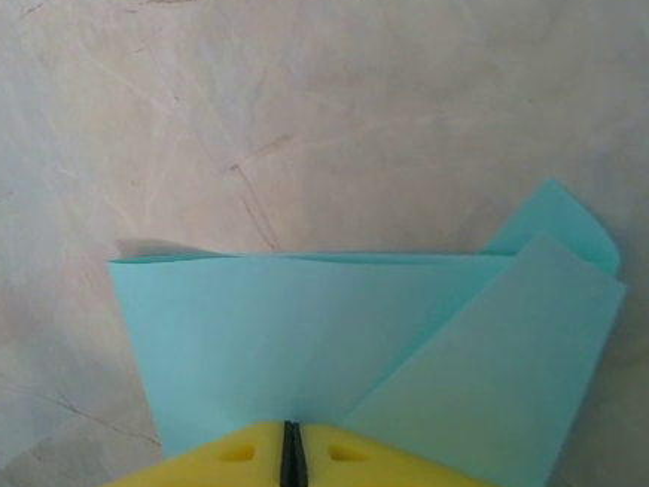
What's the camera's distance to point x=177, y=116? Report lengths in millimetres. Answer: The camera is 86 mm from point x=177, y=116.
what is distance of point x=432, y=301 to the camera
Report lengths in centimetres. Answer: Roughly 7.1 cm.
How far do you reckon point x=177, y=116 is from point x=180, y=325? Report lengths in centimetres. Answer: roughly 3.7 cm
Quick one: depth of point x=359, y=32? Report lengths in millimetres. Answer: Maybe 65 mm.
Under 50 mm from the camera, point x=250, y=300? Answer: Nope
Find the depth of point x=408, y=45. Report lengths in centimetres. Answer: 6.2 cm.
